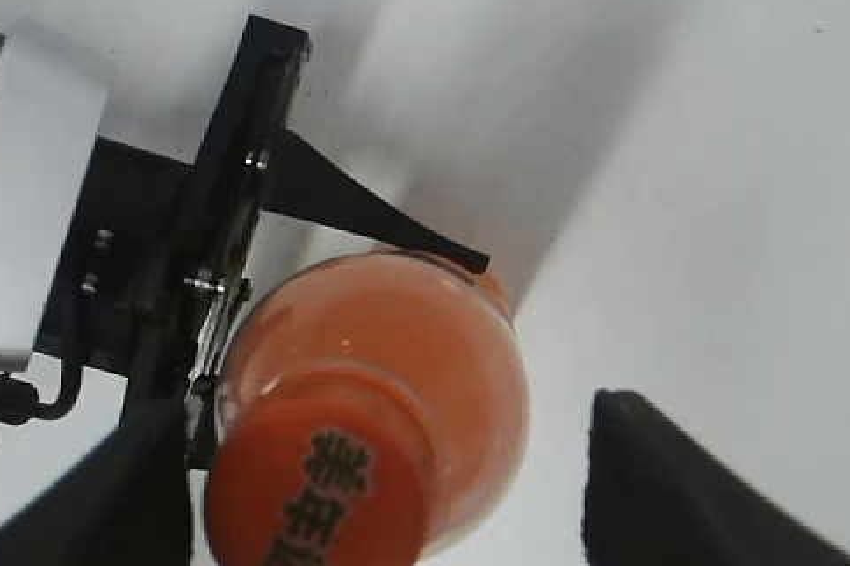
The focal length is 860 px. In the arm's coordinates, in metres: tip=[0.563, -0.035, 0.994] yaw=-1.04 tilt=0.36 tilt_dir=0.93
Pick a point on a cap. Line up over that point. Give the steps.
Cap: at (320, 505)
Going straight down, the gripper lands at: (391, 464)
Error right in the picture ≈ -0.006 m
Error up in the picture ≈ 0.000 m
Picture right, in the arm's axes = (cos(yaw), sin(yaw)) = (cos(-1.04), sin(-1.04)) = (0.506, -0.862)
Picture up, in the arm's axes = (-sin(yaw), cos(yaw)) = (0.862, 0.506)
Move = error right × picture right + error up × picture up = -0.006 × (0.506, -0.862) + 0.000 × (0.862, 0.506) = (-0.003, 0.005) m
New position = tip + move = (0.563, -0.035) + (-0.003, 0.005) = (0.560, -0.030) m
Distance to move = √((-0.003)² + 0.005²) = 0.006 m
Lined up already (within 0.02 m)? 0.006 < 0.02, so yes
